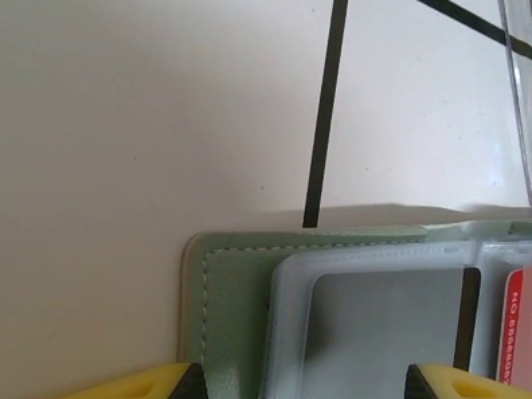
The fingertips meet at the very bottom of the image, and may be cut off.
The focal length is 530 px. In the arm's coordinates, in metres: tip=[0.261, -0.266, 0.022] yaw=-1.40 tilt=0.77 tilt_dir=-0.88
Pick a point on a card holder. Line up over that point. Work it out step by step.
Card holder: pixel (225, 311)
Going straight down, the gripper lands at: (277, 373)
Gap right in the image: about -0.007 m
Gap up in the image: about 0.012 m
Image right, in the arm's axes = (cos(yaw), sin(yaw)) = (cos(-1.40), sin(-1.40)) = (0.170, -0.985)
Image up, in the arm's axes = (-sin(yaw), cos(yaw)) = (0.985, 0.170)
Move = gap right * image right + gap up * image up = -0.007 * (0.170, -0.985) + 0.012 * (0.985, 0.170) = (0.011, 0.009) m
New position = tip + move = (0.261, -0.266) + (0.011, 0.009) = (0.272, -0.257) m
Distance to move = sqrt(0.011^2 + 0.009^2) = 0.014 m
Lined up before moving (within 0.02 m)? 0.014 < 0.02, so yes
